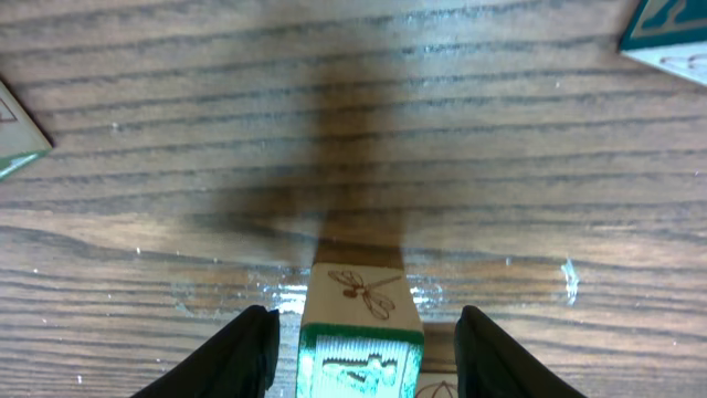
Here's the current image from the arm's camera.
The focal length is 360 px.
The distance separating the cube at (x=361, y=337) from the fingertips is 0.7 centimeters.
